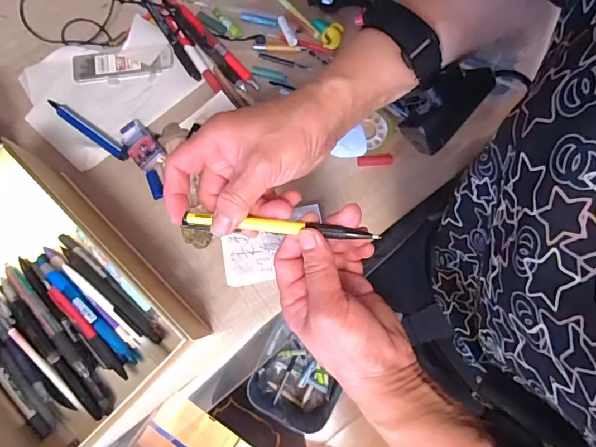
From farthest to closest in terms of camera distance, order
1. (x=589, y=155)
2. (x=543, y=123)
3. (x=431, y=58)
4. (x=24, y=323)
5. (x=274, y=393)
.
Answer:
1. (x=274, y=393)
2. (x=24, y=323)
3. (x=431, y=58)
4. (x=543, y=123)
5. (x=589, y=155)

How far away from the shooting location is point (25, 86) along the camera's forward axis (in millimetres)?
472

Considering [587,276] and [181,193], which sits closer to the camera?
[587,276]

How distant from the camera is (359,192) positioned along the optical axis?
46.8 centimetres

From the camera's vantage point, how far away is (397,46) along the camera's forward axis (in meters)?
0.285

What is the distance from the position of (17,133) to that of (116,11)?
184mm

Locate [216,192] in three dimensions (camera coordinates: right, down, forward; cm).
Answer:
(-5.9, -2.3, 30.4)

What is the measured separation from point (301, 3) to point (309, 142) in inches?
12.03

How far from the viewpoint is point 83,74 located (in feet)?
1.576

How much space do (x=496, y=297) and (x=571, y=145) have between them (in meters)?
0.093

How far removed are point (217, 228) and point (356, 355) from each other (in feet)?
0.400

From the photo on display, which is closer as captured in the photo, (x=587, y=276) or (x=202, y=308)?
(x=587, y=276)

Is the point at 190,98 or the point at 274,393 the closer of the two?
the point at 190,98

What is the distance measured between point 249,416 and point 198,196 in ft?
2.326

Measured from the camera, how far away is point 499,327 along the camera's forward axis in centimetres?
23.7

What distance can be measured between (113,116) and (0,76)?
0.461ft

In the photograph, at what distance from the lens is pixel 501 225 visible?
0.225 meters

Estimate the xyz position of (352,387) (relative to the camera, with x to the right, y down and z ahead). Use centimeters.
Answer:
(3.5, 10.5, 27.2)

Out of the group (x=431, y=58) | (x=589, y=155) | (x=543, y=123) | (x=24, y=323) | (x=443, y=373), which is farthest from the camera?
(x=443, y=373)

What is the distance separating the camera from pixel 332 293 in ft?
0.893

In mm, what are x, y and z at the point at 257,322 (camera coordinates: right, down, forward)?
(-42, 103, 442)

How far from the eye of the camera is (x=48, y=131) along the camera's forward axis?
1.510ft

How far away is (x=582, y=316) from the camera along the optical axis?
17.6 cm
